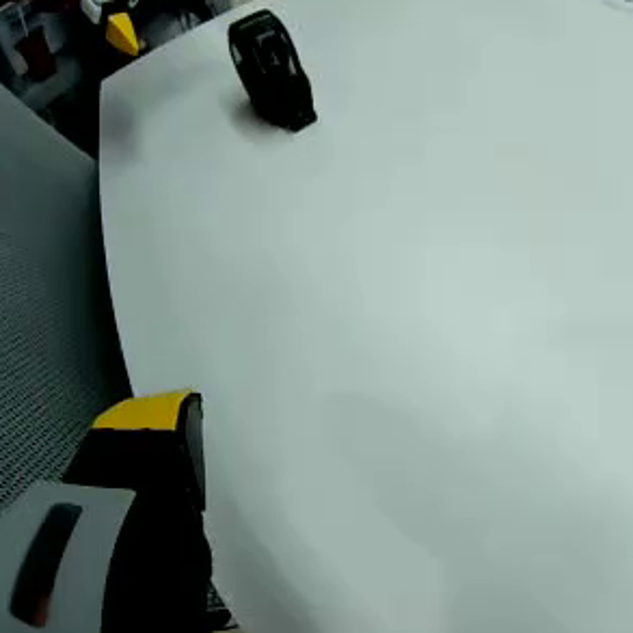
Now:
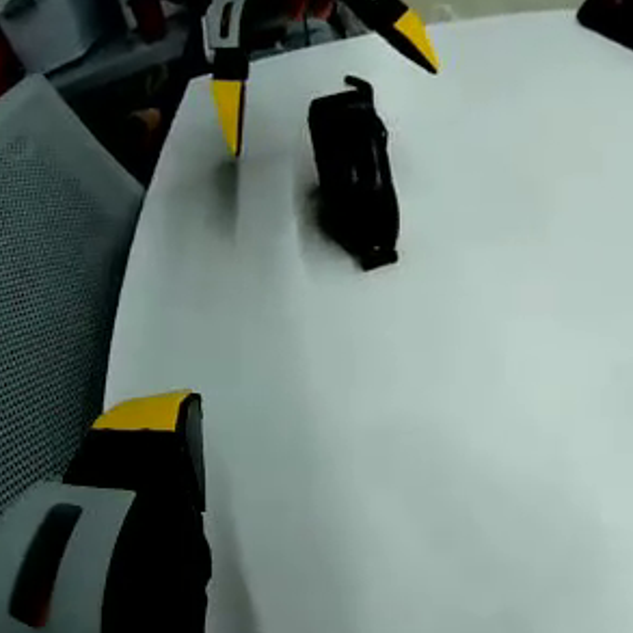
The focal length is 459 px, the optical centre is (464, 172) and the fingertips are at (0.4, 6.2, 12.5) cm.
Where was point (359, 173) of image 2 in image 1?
[278, 57]
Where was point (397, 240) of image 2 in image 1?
[313, 105]
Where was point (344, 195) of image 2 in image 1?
[267, 83]
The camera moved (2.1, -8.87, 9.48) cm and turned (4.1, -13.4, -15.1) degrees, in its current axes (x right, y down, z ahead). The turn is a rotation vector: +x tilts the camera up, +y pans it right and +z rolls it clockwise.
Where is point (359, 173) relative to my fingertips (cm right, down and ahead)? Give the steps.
In image 1: (278, 57)
Lens distortion: too large to triangulate
Depth ≈ 28.0 cm
Right of the camera = (x − centre x) × depth / focal length = (359 − 464) × 28.0 / 459 = -6.4 cm
Down from the camera = (y − centre y) × depth / focal length = (173 − 172) × 28.0 / 459 = 0.1 cm
From the fingertips = (right, down, depth) − fingertips = (-6.4, 0.1, 28.0) − (0.4, 6.2, 12.5) = (-6.8, -6.1, 15.5) cm
Between the fingers? no
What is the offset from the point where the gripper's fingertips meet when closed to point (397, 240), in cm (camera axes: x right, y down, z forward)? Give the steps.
In image 1: (313, 105)
Lens distortion: small
With the camera's turn undone = (313, 105) rotated by (-4.1, 13.4, 15.1) degrees = (442, 119)
Shift in y = 119 − 240 = -121 px
Pixels from centre = 119 − 172 = -53 px
Depth = (focal length × move down − pixels from centre × move ahead) / shift = (459 × (-8.87) − (-53) × 9.48) / (-121) = (-4071.33 − (-502.44)) / (-121) = -3568.89 / (-121) = 29.5 cm
Right of the camera = (x − centre x) × depth / focal length = (397 − 464) × 29.5 / 459 = -4.3 cm
Down from the camera = (y − centre y) × depth / focal length = (240 − 172) × 29.5 / 459 = 4.4 cm
From the fingertips = (right, down, depth) − fingertips = (-4.3, 4.4, 29.5) − (0.4, 6.2, 12.5) = (-4.7, -1.8, 17.0) cm
Between the fingers? no
